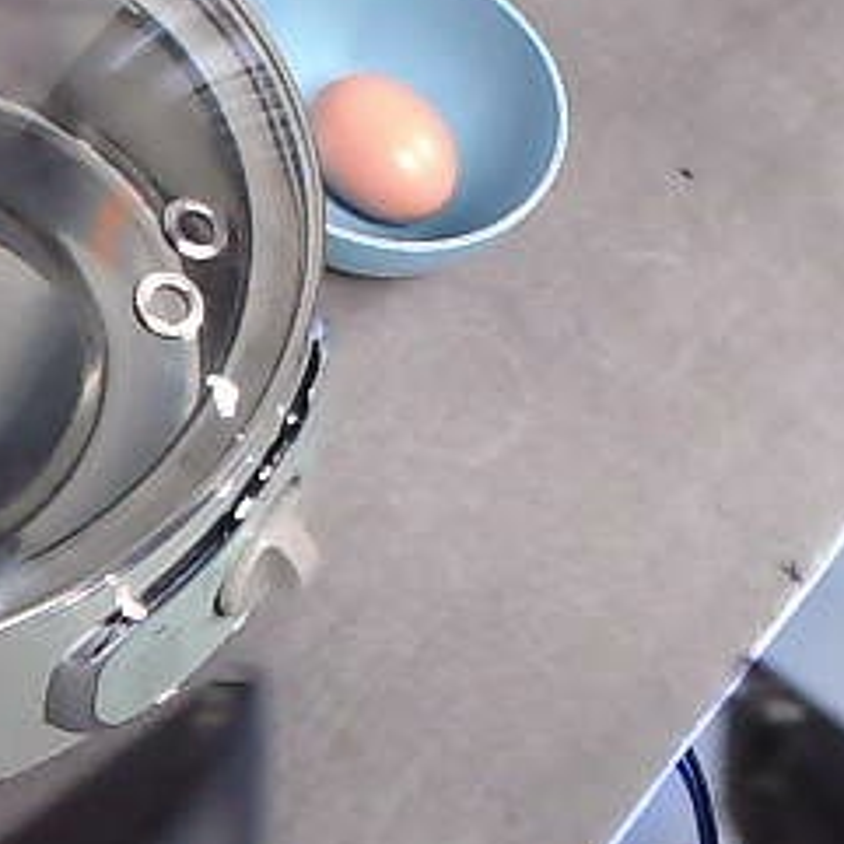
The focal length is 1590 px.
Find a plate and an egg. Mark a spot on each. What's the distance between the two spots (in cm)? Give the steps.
Plate: pixel (520, 75), depth: about 54.7 cm
Egg: pixel (383, 145), depth: about 52.5 cm
Difference across the image: about 5.3 cm
Depth difference = 54.7 - 52.5 = 2.2 cm
Distance = sqrt(difference across the image^2 + depth difference^2) = sqrt(5.3^2 + 2.2^2) = 5.7 cm
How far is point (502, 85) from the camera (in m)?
0.553
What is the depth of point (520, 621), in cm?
50.9
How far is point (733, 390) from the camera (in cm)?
56.4
